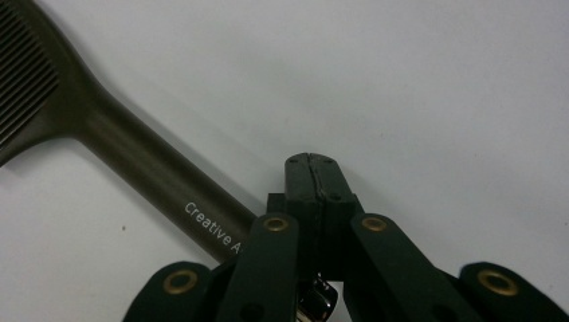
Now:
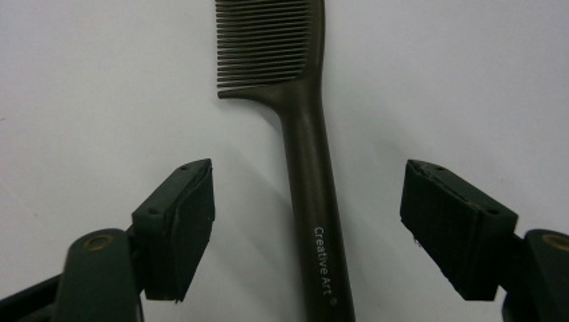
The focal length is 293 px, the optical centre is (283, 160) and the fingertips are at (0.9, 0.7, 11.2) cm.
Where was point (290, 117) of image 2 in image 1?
[81, 124]
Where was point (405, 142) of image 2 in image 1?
[255, 117]
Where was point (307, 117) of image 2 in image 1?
[98, 112]
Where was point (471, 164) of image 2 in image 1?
[341, 124]
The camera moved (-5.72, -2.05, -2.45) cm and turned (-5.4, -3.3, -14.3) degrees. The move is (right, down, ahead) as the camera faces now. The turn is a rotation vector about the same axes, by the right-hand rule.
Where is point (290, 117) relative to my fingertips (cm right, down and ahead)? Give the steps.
Match in image 1: (81, 124)
Lens distortion: small
Without the rotation = (81, 124) rotated by (5.4, 3.3, 14.3) degrees = (119, 51)
Shift in x = 119 - 290 = -171 px
Pixels from centre = 119 - 283 = -164 px
Depth = (focal length * move right - pixels from centre * move ahead) / shift = (293 * (-5.72) - (-164) * (-2.45)) / (-171) = (-1675.96 - 401.8) / (-171) = -2077.76 / (-171) = 12.2 cm
Right of the camera = (x - centre x) * depth / focal length = (290 - 283) * 12.2 / 293 = 0.3 cm
Down from the camera = (y - centre y) * depth / focal length = (117 - 160) * 12.2 / 293 = -1.8 cm
From the fingertips = (right, down, depth) - fingertips = (0.3, -1.8, 12.2) - (0.9, 0.7, 11.2) = (-0.6, -2.5, 1.0) cm
Between the fingers? no
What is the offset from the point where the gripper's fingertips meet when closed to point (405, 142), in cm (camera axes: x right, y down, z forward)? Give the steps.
Match in image 1: (255, 117)
Lens distortion: small
Without the rotation = (255, 117) rotated by (5.4, 3.3, 14.3) degrees = (287, 85)
Shift in x = 287 - 405 = -118 px
Pixels from centre = 287 - 283 = 4 px
Depth = (focal length * move right - pixels from centre * move ahead) / shift = (293 * (-5.72) - 4 * (-2.45)) / (-118) = (-1675.96 - (-9.8)) / (-118) = -1666.16 / (-118) = 14.1 cm
Right of the camera = (x - centre x) * depth / focal length = (405 - 283) * 14.1 / 293 = 5.9 cm
Down from the camera = (y - centre y) * depth / focal length = (142 - 160) * 14.1 / 293 = -0.9 cm
From the fingertips = (right, down, depth) - fingertips = (5.9, -0.9, 14.1) - (0.9, 0.7, 11.2) = (5.0, -1.6, 2.9) cm
Between the fingers? no
